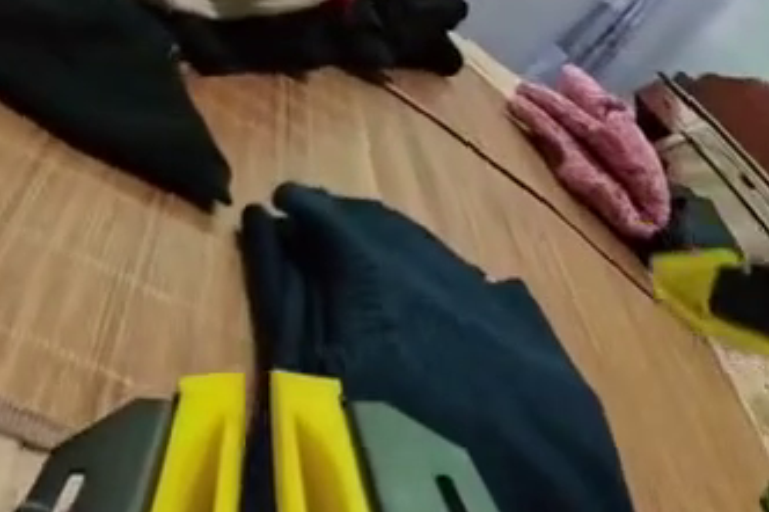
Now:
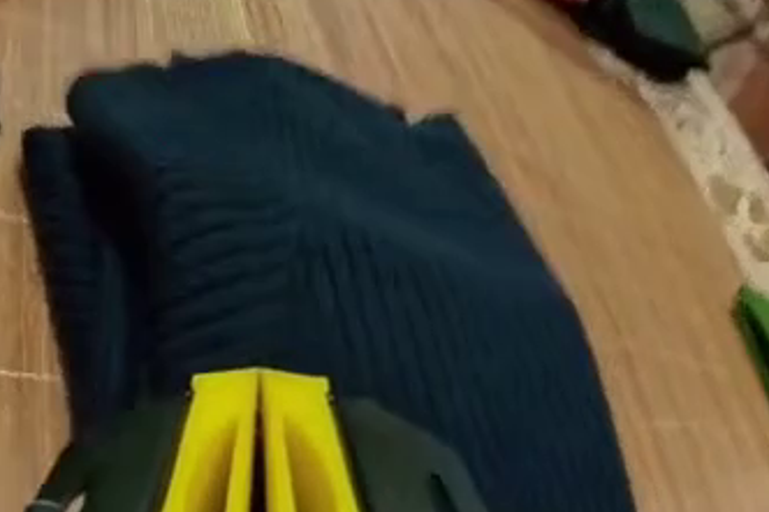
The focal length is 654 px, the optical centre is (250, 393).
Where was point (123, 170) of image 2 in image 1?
[313, 228]
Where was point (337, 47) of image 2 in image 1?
[439, 228]
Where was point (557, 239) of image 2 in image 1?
[597, 393]
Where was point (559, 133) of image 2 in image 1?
[610, 328]
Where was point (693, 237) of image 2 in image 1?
[731, 436]
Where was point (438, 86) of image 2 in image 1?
[513, 271]
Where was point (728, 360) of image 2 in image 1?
out of view
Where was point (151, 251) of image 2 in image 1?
[325, 271]
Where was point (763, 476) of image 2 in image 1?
out of view
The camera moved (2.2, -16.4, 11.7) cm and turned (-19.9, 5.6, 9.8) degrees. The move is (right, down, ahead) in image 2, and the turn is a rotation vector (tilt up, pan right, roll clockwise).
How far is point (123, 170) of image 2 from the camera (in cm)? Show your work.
In image 1: (313, 228)
Lens distortion: too large to triangulate
Depth ≈ 25.4 cm
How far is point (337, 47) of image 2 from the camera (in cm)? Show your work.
In image 1: (439, 228)
Lens distortion: too large to triangulate
Depth ≈ 51.5 cm
